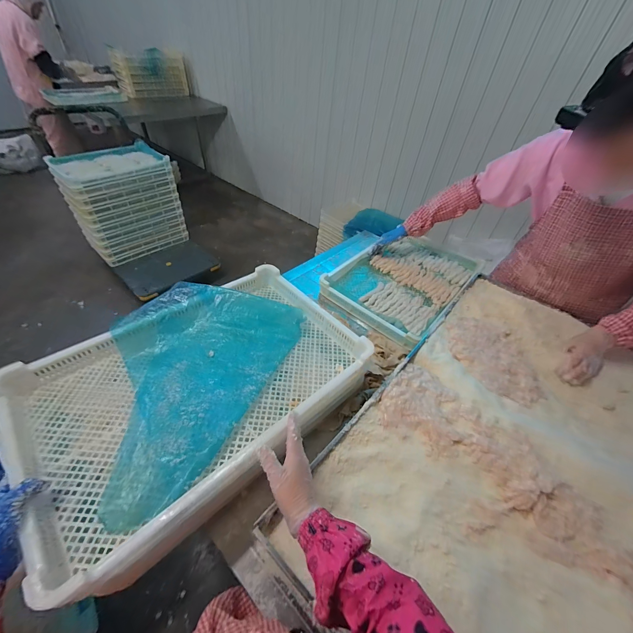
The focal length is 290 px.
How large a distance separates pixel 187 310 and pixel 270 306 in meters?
0.195

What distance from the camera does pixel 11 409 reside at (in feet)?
1.632

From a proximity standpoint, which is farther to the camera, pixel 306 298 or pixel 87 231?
pixel 87 231

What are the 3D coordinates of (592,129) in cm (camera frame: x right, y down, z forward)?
(62.0, -42.0, 64.2)

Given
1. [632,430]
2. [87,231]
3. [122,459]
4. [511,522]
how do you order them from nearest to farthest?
[122,459]
[511,522]
[632,430]
[87,231]

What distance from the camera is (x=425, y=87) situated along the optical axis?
185.0 centimetres

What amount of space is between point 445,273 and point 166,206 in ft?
6.554

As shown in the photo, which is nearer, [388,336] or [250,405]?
[250,405]

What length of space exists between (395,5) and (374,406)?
2.420m

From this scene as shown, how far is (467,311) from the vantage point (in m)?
0.890

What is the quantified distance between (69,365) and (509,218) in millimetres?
2356

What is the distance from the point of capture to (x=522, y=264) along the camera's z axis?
1.018 metres

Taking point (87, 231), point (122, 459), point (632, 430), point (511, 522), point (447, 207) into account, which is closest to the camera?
point (122, 459)

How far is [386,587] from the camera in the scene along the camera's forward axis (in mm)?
300

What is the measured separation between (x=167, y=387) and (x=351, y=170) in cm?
250.0

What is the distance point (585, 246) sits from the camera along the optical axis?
0.799 metres

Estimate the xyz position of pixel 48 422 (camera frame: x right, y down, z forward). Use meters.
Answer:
(-0.466, 0.185, 0.497)

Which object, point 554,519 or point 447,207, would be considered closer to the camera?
point 554,519

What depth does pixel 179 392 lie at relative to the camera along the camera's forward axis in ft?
1.809

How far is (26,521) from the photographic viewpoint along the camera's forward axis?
14.31 inches

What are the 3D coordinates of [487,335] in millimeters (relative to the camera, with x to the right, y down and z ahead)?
(488, 53, 815)

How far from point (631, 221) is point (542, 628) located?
0.889 metres

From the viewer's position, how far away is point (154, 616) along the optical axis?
1.003 m
